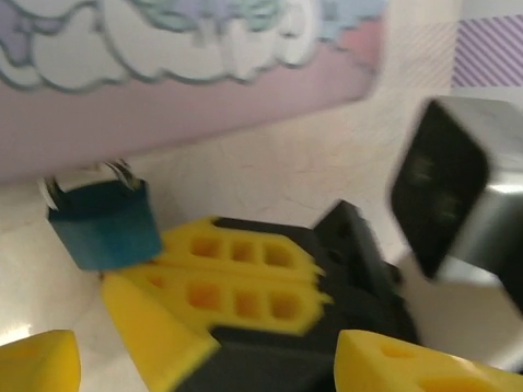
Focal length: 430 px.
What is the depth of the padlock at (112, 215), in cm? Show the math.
Real span ≈ 2.4 cm
Opposite edges: (55, 231), (150, 206)
Span in pixels = sqrt((150 - 55)^2 + (231 - 206)^2) = 98 px
Depth = focal length * real span / span in pixels = 430 * 2.4 / 98 = 10.5 cm
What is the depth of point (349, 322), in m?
0.124
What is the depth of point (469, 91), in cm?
58.5
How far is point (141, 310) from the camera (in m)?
0.122
